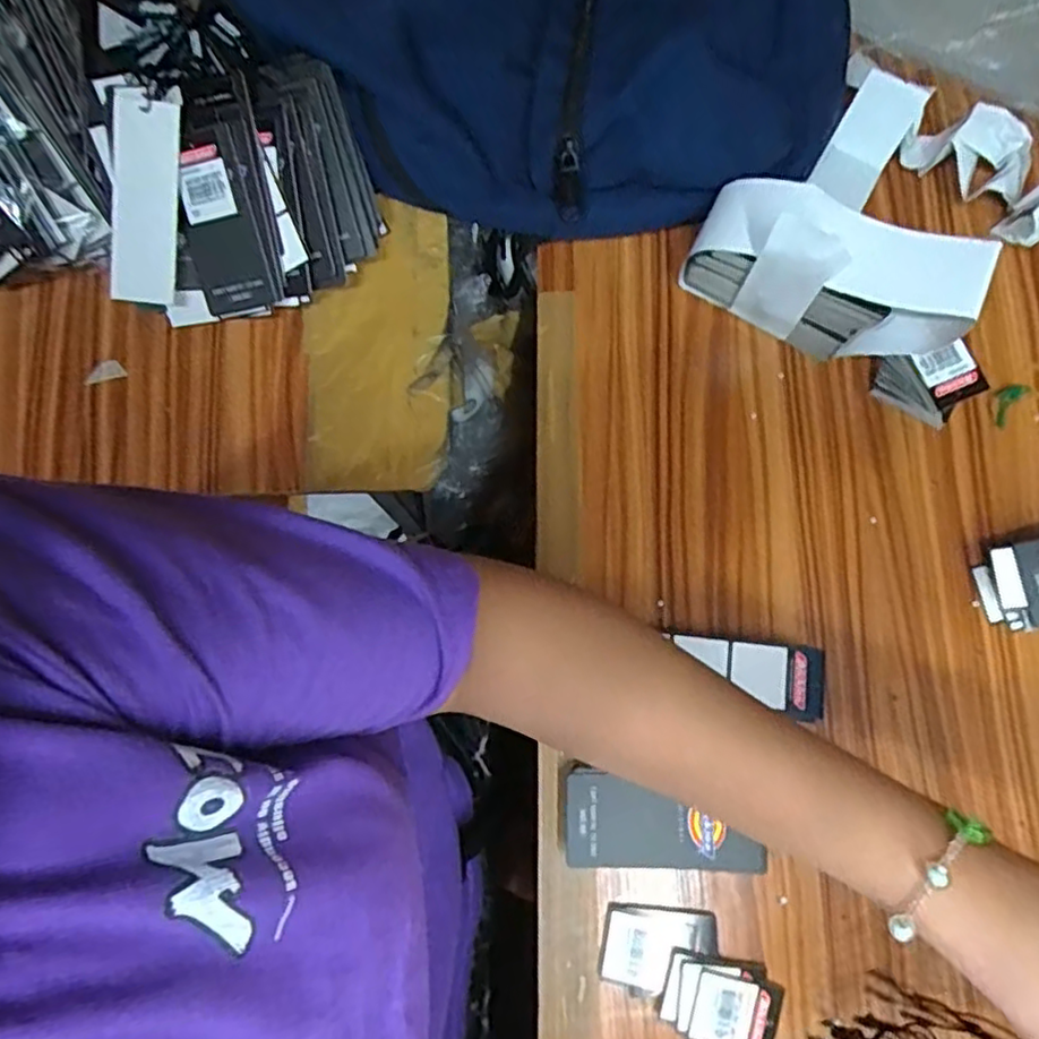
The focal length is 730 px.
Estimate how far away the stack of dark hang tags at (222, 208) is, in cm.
47.4
